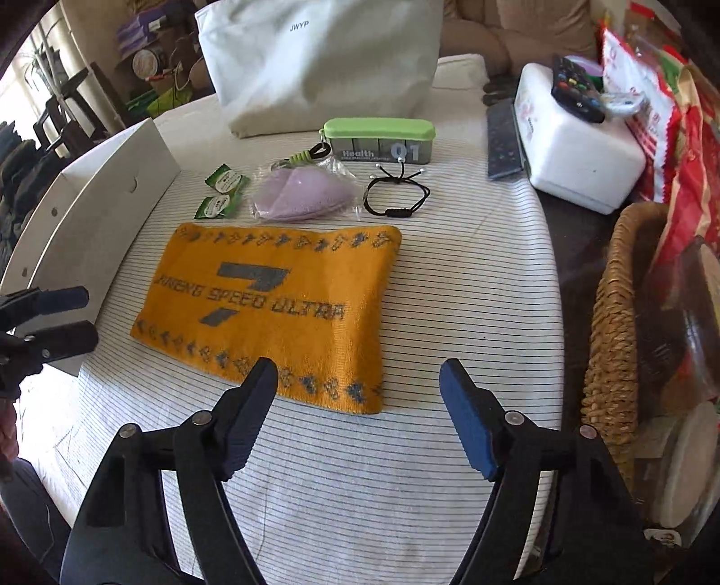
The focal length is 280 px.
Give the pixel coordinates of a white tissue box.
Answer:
(581, 153)

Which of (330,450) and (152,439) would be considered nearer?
(152,439)

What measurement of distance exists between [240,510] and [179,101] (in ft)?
5.220

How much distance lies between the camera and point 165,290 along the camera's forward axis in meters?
0.204

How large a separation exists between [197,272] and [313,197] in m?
0.119

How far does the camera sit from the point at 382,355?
17.5 cm

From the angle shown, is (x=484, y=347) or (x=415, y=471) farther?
(x=484, y=347)

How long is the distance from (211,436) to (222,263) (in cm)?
17.3

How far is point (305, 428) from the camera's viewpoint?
158 mm

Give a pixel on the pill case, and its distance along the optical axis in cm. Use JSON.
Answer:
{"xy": [383, 140], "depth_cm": 23.4}

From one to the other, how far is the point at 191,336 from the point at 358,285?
0.135 m

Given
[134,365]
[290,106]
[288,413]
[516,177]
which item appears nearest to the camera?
[288,413]

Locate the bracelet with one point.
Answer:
[396,196]

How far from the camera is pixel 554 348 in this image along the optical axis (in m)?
0.155

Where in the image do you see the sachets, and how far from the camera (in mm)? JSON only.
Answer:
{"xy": [223, 194], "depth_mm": 264}

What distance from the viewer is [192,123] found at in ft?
1.276

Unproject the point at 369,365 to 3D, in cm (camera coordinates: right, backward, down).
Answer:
(0.7, -15.6, 4.3)

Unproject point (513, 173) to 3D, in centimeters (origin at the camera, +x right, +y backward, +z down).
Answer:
(14.5, -21.4, -10.8)

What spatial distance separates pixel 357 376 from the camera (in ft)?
0.501

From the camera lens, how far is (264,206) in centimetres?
23.0

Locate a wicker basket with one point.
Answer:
(617, 324)

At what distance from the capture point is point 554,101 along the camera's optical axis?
14.7cm
